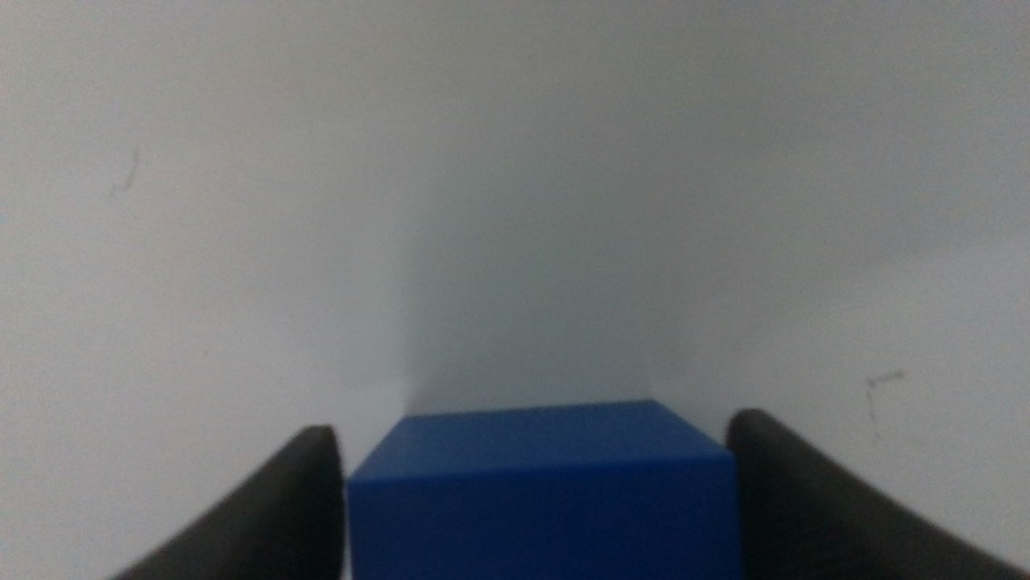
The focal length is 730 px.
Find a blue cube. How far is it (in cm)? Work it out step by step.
Location: (581, 492)
Edge pixels: (348, 490), (734, 490)
Span in the image = 734 - 348 = 386 px
True span ≈ 5.6 cm
Depth = focal length × true span / span in the image = 730 × 5.6 / 386 = 10.6 cm
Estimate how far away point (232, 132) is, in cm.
16.6
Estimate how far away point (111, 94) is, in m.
0.167
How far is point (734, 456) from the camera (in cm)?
11.1
